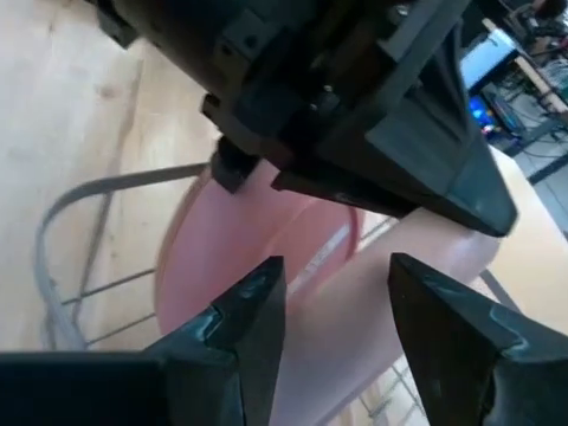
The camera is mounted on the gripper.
**For the log: distance between the spot at column 288, row 381 and the spot at column 537, row 114?
A: 3347mm
B: 1621mm**
A

**How far away does the spot at column 425, row 395 sit from the point where this was shot?
A: 722mm
B: 83mm
C: 351mm
D: 170mm**
B

**Estimate how far from the lens the spot at column 82, row 230 is.
A: 980mm
B: 165mm
C: 542mm
D: 299mm**
D

**I want to know how far the spot at column 288, row 381 is from the camera.
A: 51mm
B: 111mm**
B

**Could you estimate how far the spot at column 537, row 114 is from the camera?
A: 1317mm
B: 1907mm
C: 2762mm
D: 4000mm**
C

**Quick one: depth of the spot at column 152, row 232?
A: 108mm
B: 157mm
C: 333mm
D: 229mm**
C

**how far is the spot at column 152, row 232 from the spot at column 245, row 192 in real life
A: 180mm
B: 331mm**
A

